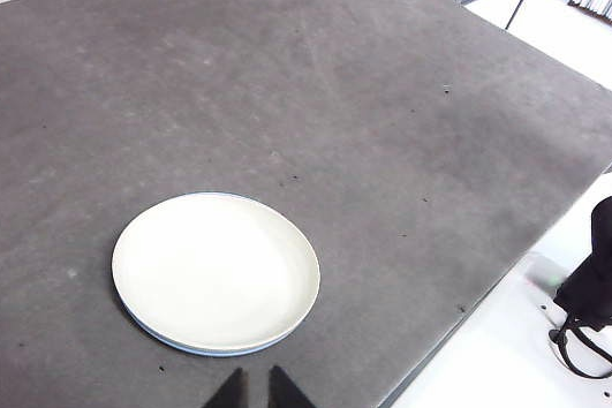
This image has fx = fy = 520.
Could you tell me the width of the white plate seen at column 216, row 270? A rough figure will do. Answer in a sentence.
The white plate seen at column 216, row 270 is approximately 207 millimetres in width.
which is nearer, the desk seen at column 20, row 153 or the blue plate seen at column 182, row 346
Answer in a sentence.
Of the desk and the blue plate seen at column 182, row 346, the shallower in depth is the blue plate.
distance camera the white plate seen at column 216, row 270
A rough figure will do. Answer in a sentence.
The white plate seen at column 216, row 270 appears at a camera distance of 537 millimetres.
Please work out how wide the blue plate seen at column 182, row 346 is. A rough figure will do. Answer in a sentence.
The span of the blue plate seen at column 182, row 346 from edge to edge is 207 millimetres.
